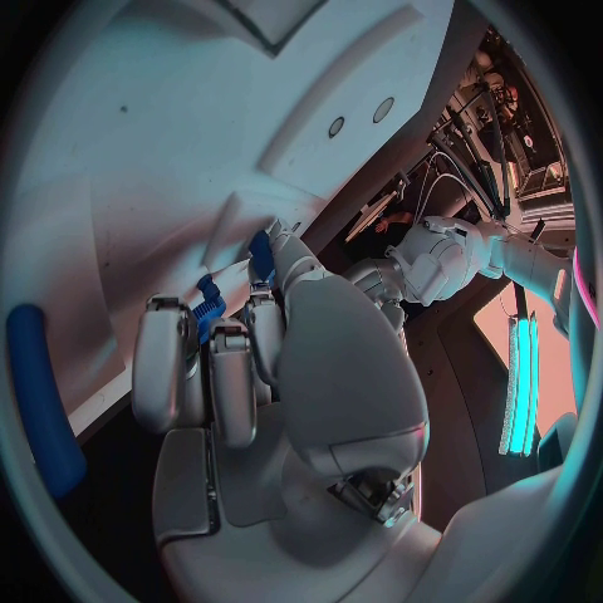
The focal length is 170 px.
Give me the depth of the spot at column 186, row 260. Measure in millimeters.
roughly 87 mm
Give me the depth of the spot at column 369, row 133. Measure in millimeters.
roughly 105 mm
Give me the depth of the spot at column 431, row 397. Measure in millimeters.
roughly 1415 mm
